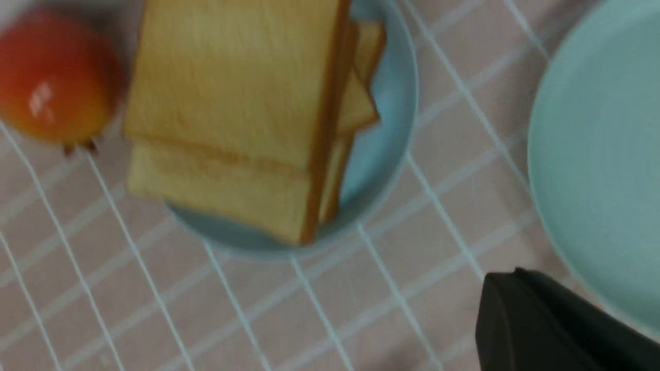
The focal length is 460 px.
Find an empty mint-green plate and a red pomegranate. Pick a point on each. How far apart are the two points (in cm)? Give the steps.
Empty mint-green plate: at (597, 154), depth: about 27.8 cm
Red pomegranate: at (57, 82), depth: about 27.1 cm
Gap across the image: about 31.9 cm
Depth gap = 27.8 - 27.1 = 0.7 cm
Distance = sqrt(gap across the image^2 + depth gap^2) = sqrt(31.9^2 + 0.7^2) = 31.9 cm
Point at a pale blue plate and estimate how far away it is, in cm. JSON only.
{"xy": [387, 128], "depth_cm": 29.2}
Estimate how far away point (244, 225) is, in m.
0.311
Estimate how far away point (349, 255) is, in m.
0.304
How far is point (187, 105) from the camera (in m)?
0.250
